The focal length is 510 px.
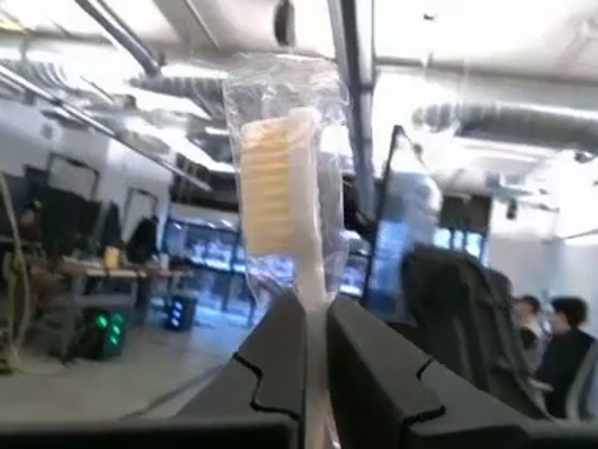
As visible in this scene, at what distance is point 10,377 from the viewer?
351.5cm

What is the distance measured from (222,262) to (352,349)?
5.655 metres

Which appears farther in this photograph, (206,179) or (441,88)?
(206,179)

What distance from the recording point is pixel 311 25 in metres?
3.658

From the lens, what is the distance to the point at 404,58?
12.670 feet

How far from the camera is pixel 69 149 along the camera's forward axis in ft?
17.716

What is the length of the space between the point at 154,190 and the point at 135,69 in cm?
145.7

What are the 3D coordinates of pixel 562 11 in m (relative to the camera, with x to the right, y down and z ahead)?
(1.573, -1.273, 3.118)

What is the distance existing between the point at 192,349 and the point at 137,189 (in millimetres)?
1847

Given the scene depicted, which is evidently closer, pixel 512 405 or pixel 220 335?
pixel 512 405

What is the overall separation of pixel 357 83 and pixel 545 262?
10.301 feet

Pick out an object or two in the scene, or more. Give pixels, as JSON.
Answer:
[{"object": "wrapped toothbrush", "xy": [288, 197]}]

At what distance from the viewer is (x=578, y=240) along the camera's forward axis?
17.749 feet

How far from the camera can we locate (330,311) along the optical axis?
0.098m

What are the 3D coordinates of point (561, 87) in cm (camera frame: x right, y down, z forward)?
(191.7, -100.8, 382.9)

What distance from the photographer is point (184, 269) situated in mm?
5622

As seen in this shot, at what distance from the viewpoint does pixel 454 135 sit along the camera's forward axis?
4235mm

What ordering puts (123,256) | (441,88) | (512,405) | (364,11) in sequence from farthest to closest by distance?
(123,256), (441,88), (364,11), (512,405)
